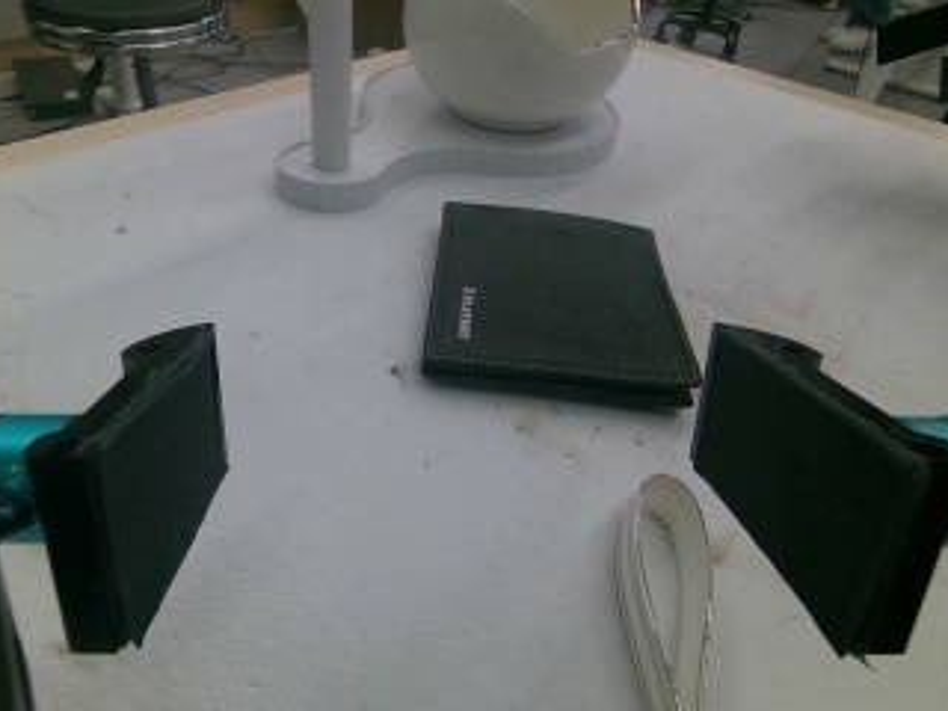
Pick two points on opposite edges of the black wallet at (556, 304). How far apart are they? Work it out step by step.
Real size ≈ 9.9 cm
Edge pixels: (433, 288), (683, 322)
Size in pixels = √((683 - 433)² + (322 - 288)²) = 252 px
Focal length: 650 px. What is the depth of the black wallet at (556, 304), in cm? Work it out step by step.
Depth = focal length × real size / size in pixels = 650 × 9.9 / 252 = 25.5 cm
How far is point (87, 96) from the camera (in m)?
1.88
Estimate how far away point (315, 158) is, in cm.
33.1
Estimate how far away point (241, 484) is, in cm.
19.8
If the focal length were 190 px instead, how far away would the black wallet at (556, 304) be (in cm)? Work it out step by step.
Depth = focal length × real size / size in pixels = 190 × 9.9 / 252 = 7.5 cm
